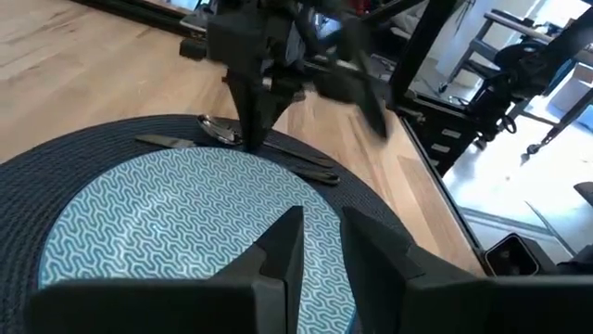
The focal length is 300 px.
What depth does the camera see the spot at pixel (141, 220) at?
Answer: 8.7 in
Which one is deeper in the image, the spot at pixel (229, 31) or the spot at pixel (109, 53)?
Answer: the spot at pixel (109, 53)
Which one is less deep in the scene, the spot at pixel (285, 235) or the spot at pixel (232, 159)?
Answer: the spot at pixel (285, 235)
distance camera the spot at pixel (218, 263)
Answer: 8.6 in
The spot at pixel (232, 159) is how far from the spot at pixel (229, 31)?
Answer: 4.9 in
